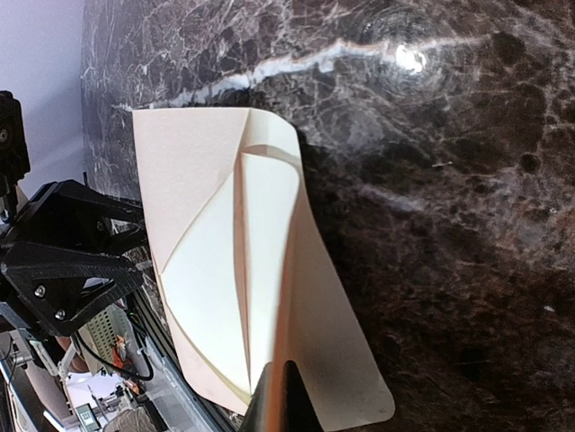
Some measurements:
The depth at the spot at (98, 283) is 161 millimeters.
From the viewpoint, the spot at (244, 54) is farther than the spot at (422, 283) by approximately 27 millimeters.
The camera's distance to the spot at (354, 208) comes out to 73 millimeters.
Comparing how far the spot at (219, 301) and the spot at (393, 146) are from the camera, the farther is the spot at (219, 301).
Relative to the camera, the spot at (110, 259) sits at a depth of 143 millimeters.
